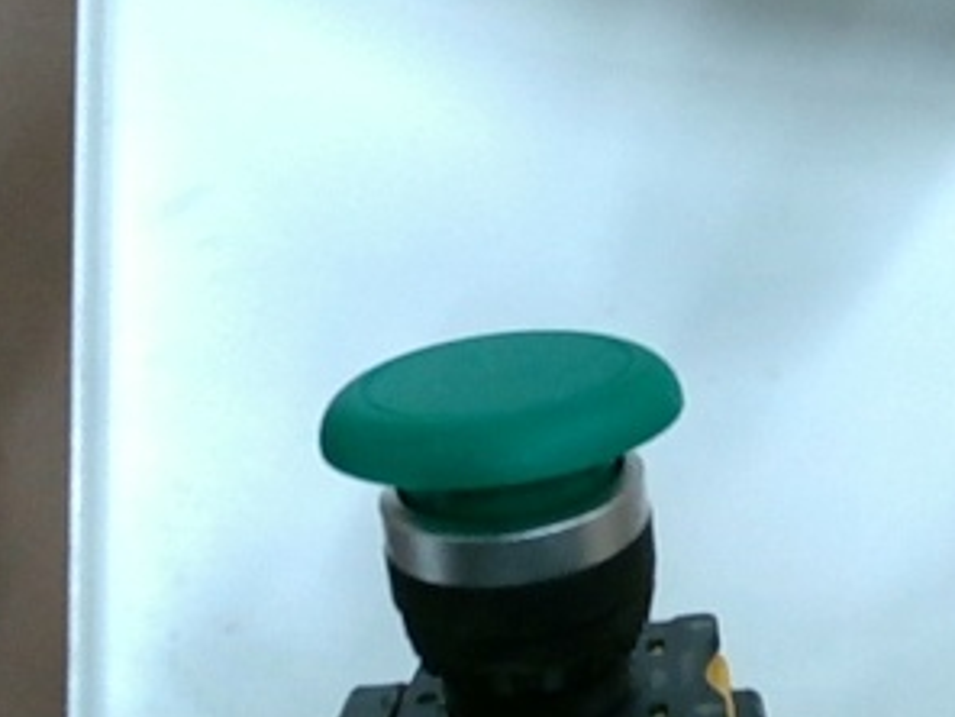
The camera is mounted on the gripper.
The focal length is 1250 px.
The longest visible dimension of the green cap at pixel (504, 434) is 38 mm.
